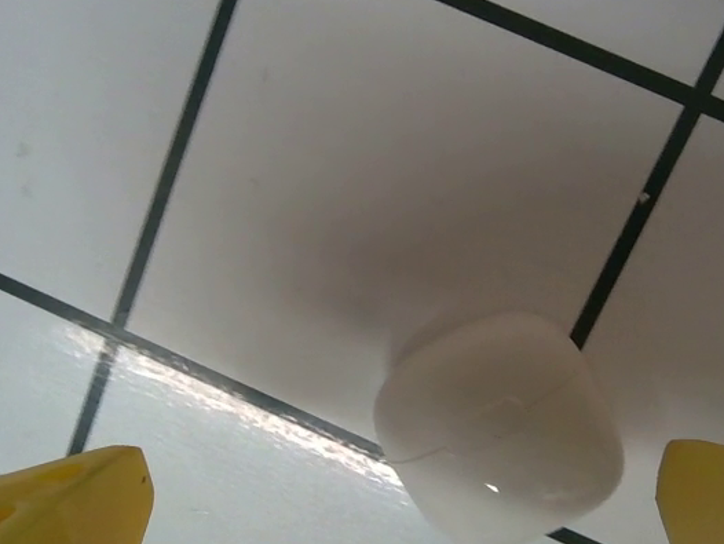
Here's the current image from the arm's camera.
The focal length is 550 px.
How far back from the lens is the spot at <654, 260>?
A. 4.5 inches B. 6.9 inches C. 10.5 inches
A. 4.5 inches
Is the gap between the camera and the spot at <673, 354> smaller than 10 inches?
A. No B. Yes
B. Yes
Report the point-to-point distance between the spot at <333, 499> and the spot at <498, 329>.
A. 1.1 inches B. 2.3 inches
B. 2.3 inches
